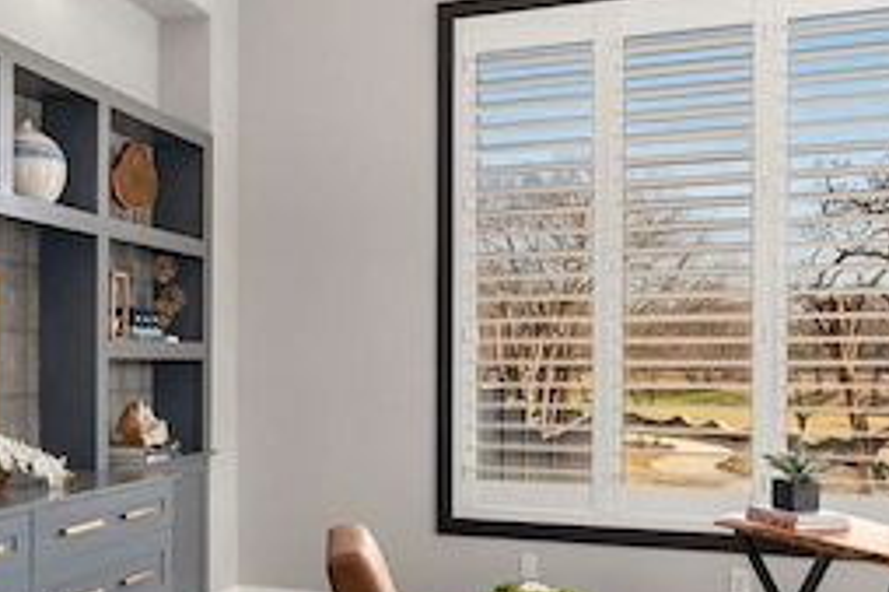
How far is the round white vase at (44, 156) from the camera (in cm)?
418.8
